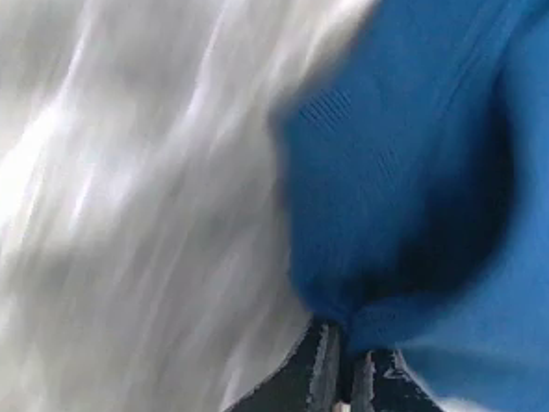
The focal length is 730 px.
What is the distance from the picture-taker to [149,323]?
138 millimetres

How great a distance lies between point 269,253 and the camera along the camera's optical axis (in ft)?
0.47

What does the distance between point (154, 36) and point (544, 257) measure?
0.323ft

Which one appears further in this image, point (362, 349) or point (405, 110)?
point (405, 110)

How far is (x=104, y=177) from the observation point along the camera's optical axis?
12.8 centimetres

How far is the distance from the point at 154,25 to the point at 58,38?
0.01 meters

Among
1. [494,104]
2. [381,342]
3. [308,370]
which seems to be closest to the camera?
[308,370]

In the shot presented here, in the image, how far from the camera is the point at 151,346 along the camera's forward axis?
0.458 ft

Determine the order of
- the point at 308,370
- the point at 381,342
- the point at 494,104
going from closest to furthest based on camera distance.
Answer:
the point at 308,370 < the point at 381,342 < the point at 494,104

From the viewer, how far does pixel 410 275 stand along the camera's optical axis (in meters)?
0.15

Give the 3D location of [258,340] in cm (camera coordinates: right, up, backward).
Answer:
(-0.3, -2.7, -14.8)

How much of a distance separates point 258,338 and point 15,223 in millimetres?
51

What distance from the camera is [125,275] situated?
5.27 inches

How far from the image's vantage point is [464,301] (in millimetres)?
158

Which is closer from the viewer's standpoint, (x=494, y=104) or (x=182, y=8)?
(x=182, y=8)

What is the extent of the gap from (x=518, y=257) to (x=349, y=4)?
0.07 m

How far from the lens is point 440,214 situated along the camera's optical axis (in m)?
0.15

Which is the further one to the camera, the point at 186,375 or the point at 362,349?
the point at 186,375

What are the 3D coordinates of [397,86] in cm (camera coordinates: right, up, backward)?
(2.4, 2.3, -13.8)

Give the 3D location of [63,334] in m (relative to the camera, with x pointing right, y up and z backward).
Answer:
(-0.036, -0.023, -0.133)

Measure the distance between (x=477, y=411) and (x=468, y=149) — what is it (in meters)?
0.07

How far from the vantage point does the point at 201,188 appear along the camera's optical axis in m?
0.13

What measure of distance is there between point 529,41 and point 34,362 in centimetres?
11.4
